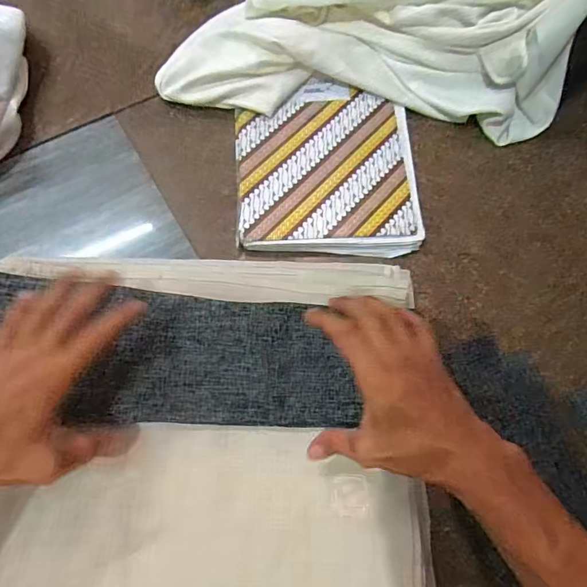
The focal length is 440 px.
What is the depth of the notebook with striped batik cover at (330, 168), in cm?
55.4
